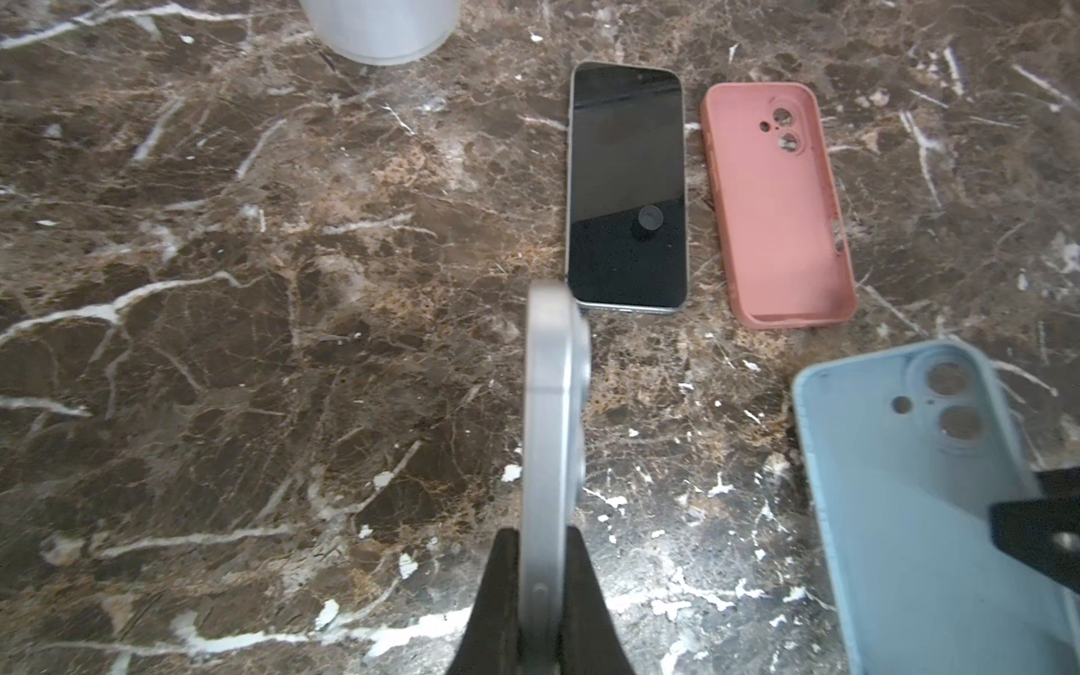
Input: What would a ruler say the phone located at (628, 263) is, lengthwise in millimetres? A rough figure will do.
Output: 149
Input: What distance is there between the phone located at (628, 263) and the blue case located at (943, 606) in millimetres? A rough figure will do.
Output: 204
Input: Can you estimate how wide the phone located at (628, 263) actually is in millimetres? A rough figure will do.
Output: 71
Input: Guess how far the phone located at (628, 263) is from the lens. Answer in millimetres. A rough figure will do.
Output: 215
